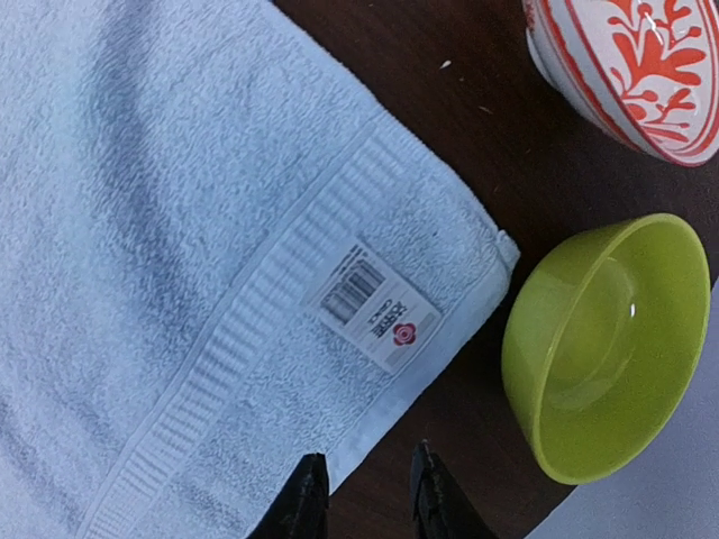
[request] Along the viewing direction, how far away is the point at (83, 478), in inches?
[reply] 5 in.
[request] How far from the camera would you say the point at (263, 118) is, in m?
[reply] 0.12 m.
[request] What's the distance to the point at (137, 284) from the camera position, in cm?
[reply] 12 cm.
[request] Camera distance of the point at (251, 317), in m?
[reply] 0.13 m.
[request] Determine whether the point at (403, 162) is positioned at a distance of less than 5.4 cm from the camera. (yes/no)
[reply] No.
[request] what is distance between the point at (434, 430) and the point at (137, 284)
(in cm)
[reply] 14 cm.
